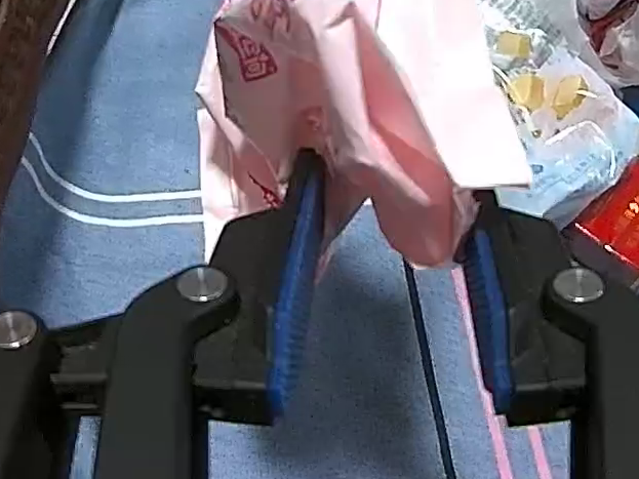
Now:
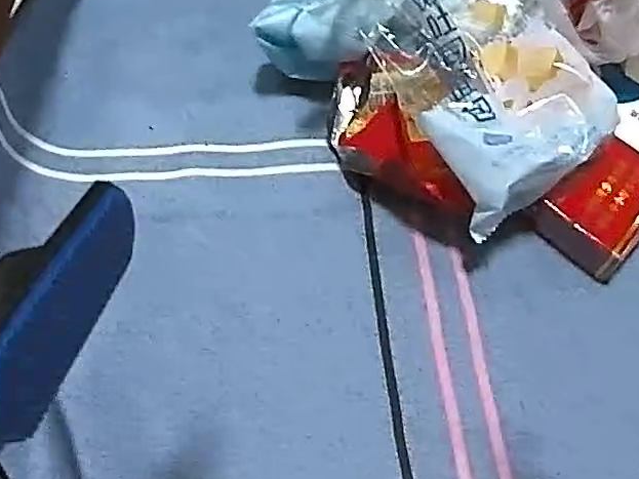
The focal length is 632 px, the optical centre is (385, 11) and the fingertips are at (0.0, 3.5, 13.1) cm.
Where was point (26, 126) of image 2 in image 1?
[63, 175]
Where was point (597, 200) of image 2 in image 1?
[626, 221]
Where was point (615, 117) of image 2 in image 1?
out of view
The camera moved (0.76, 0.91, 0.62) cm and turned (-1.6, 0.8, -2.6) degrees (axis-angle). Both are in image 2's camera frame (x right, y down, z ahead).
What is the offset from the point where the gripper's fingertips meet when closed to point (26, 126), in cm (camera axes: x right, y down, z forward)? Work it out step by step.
Match in image 1: (63, 175)
Lens distortion: too large to triangulate
Depth ≈ 24.7 cm
Right of the camera ≈ -16.1 cm
Down from the camera ≈ 5.2 cm
From the fingertips = (right, down, depth) - fingertips = (-16.1, 5.2, 24.7) - (0.0, 3.5, 13.1) = (-16.1, 1.7, 11.6) cm
Between the fingers? no
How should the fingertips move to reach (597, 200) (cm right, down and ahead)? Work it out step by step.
Match in image 1: (626, 221)
Lens distortion: too large to triangulate
Depth ≈ 24.7 cm
Right of the camera ≈ 8.9 cm
Down from the camera ≈ 8.0 cm
From the fingertips = (right, down, depth) - fingertips = (8.9, 8.0, 24.7) - (0.0, 3.5, 13.1) = (8.9, 4.5, 11.6) cm
Between the fingers? no
